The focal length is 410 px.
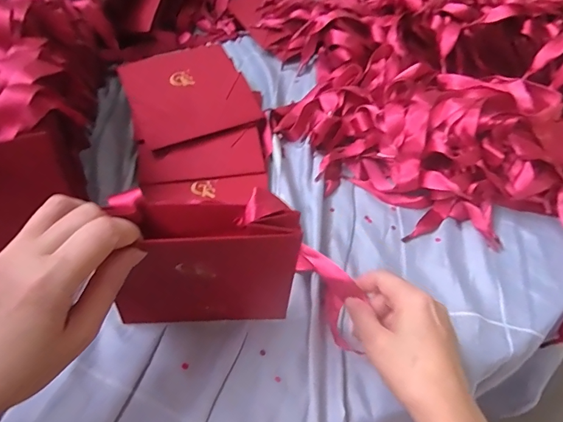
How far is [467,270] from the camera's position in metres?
0.417

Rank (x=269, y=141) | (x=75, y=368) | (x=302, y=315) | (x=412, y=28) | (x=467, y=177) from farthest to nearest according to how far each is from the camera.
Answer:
(x=412, y=28)
(x=269, y=141)
(x=467, y=177)
(x=302, y=315)
(x=75, y=368)

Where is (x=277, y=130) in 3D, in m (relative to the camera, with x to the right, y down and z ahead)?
(-0.005, -0.099, 0.497)

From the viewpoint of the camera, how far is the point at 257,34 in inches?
25.10

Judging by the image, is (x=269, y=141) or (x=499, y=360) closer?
(x=499, y=360)

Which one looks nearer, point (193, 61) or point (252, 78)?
point (193, 61)

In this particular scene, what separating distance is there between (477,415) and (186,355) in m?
0.213

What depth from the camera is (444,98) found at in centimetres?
46.1

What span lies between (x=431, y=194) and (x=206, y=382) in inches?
11.62

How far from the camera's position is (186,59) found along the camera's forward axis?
0.512 metres

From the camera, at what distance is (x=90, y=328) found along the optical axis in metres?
0.226

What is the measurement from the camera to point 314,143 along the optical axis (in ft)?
1.563

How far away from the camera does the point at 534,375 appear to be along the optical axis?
52.1cm

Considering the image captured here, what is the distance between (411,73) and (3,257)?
430 mm

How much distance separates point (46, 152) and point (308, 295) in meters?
0.246

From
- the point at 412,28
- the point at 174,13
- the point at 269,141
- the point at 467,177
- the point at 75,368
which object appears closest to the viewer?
the point at 75,368

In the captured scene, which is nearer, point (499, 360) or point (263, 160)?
point (499, 360)

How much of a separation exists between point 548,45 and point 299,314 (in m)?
0.467

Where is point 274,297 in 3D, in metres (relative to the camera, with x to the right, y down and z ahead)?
(-0.006, 0.068, 0.323)

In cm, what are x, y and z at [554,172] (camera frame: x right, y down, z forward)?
(29.5, -4.2, 45.6)

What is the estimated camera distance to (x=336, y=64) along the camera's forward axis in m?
0.556

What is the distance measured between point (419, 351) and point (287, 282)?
10.0cm

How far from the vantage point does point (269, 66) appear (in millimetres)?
614
